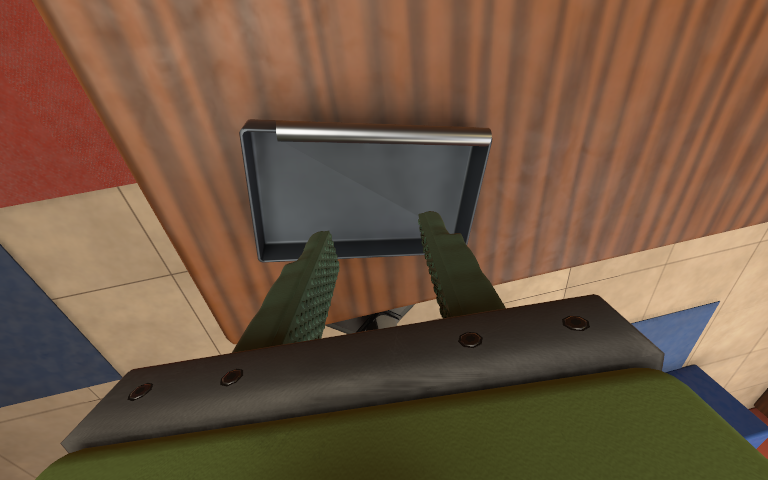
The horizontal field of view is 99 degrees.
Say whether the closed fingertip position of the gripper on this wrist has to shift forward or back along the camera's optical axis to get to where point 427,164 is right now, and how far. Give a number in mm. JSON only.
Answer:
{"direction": "forward", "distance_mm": 154}

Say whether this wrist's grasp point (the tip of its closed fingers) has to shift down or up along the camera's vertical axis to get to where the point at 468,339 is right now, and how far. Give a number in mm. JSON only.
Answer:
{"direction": "down", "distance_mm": 19}

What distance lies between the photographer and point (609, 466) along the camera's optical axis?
0.133 feet

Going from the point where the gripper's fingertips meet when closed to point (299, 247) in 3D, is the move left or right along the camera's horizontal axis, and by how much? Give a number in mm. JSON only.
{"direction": "left", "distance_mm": 86}

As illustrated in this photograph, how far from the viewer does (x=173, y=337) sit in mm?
1348

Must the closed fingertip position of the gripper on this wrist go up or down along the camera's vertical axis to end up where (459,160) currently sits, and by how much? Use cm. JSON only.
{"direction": "up", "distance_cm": 8.3}

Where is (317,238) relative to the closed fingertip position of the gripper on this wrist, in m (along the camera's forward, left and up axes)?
(-0.014, 0.031, 0.002)

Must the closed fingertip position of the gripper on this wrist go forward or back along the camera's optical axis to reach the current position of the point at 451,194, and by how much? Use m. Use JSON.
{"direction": "forward", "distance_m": 0.178}

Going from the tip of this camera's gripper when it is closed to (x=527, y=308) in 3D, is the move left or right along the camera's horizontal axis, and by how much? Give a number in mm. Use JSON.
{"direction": "right", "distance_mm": 35}

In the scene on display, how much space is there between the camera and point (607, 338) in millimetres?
60

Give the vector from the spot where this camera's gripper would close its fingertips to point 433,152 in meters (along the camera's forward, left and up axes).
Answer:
(0.149, -0.053, 0.089)

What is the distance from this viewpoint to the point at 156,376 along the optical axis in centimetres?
7.5

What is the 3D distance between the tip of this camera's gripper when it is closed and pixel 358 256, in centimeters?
16.3

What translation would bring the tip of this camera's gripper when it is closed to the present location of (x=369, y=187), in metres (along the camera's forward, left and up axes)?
(0.155, 0.011, 0.055)

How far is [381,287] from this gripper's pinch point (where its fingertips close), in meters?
0.241

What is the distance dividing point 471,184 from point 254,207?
21.5 centimetres

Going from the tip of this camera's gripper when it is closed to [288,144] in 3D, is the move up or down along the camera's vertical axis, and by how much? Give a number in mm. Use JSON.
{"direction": "up", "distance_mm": 88}

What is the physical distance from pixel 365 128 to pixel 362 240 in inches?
5.45

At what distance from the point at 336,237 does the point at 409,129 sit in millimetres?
146

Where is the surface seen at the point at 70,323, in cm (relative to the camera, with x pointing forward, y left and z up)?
(121.4, 114.8, -30.6)
